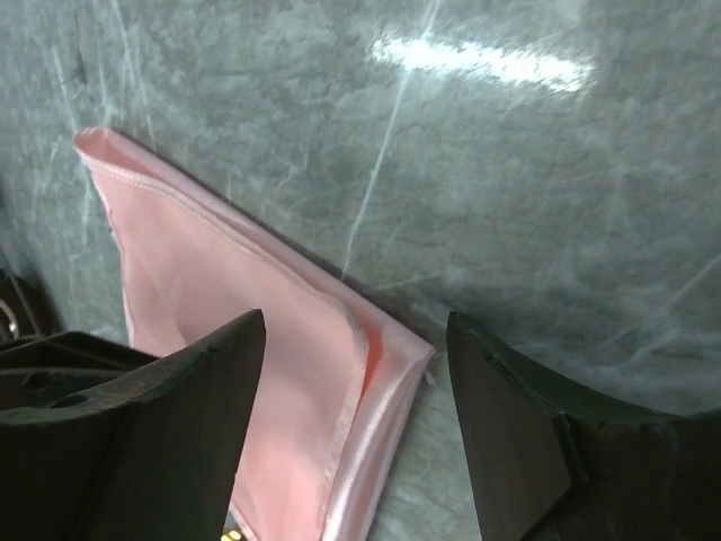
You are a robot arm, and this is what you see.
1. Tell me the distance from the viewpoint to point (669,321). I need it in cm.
11.0 cm
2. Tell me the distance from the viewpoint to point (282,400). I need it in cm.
23.6 cm
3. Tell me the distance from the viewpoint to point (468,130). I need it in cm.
12.7 cm
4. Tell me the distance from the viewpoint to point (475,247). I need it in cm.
13.8 cm
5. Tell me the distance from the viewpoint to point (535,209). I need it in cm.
12.2 cm
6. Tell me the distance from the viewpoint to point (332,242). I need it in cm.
17.7 cm
